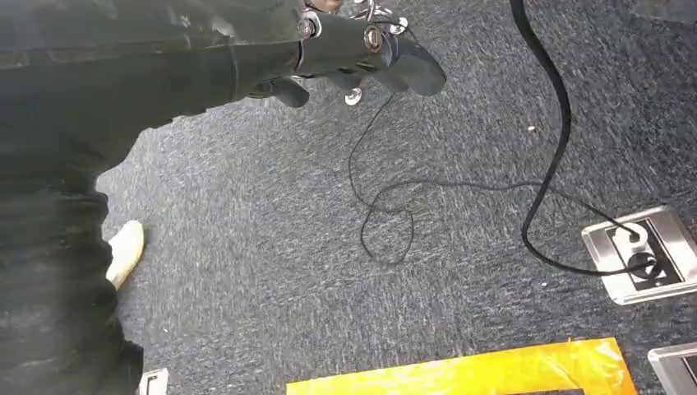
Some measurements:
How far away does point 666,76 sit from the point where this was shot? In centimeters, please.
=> Around 57.2 cm.
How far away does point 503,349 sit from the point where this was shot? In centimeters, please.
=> Around 57.1 cm.
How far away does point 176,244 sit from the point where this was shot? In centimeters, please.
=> Around 121.5 cm.
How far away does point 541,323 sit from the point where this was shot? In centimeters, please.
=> Around 55.3 cm.
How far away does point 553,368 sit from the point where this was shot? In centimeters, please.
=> Around 52.5 cm.
